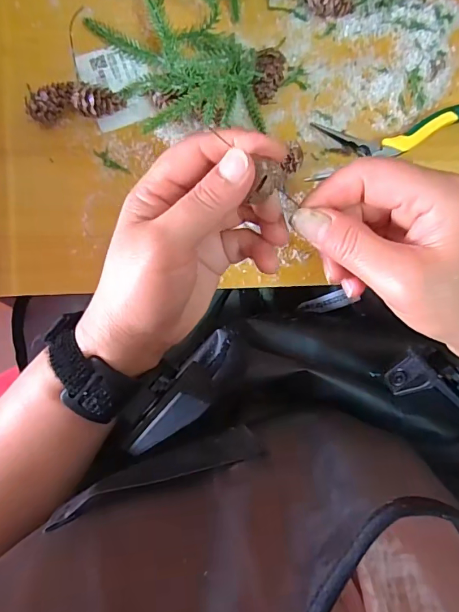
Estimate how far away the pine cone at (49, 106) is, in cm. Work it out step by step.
Endpoints: (24, 104), (71, 104)
Actual size ≈ 3.3 cm
Size in pixels = 71 - 24 = 47 px
Focal length ≈ 430 px
Depth = focal length · actual size / size in pixels = 430 · 3.3 / 47 = 30.2 cm
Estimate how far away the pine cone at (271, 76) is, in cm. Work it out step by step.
Endpoints: (271, 48), (266, 104)
Actual size ≈ 4.2 cm
Size in pixels = √((271 - 266)² + (104 - 48)²) = 56 px
Depth = focal length · actual size / size in pixels = 430 · 4.2 / 56 = 32.2 cm
